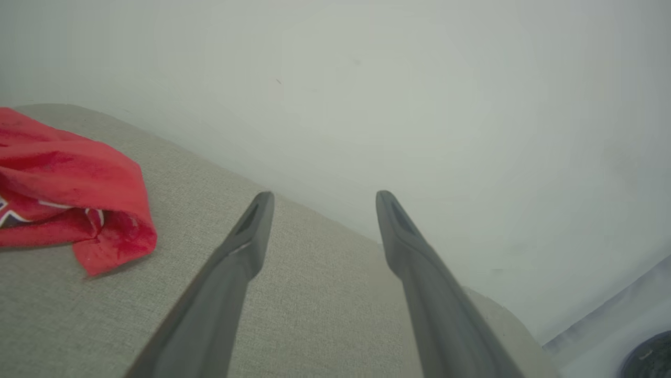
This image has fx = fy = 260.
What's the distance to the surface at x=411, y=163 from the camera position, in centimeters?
That's 63.8 cm.
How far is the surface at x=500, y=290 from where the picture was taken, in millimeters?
That's 842 mm.
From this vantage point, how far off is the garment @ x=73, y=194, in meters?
Somewhere near 0.196 m.
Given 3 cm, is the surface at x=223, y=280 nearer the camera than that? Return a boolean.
False
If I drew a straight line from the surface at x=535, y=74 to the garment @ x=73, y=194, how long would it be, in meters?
I get 0.804 m.
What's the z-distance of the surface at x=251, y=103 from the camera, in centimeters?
56.5 cm.
